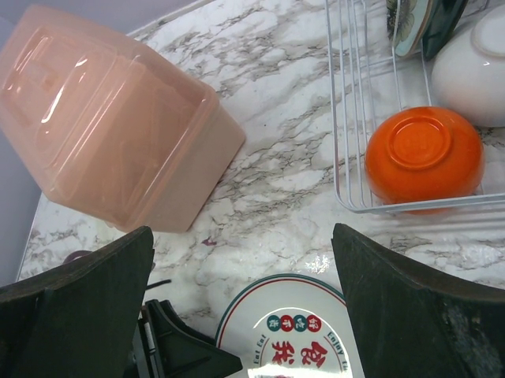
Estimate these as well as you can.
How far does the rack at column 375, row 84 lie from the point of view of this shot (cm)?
40.2 cm
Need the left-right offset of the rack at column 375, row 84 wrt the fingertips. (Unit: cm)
16.7 cm to the right
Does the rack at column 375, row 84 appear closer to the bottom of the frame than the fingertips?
no
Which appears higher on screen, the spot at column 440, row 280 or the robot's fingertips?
the robot's fingertips
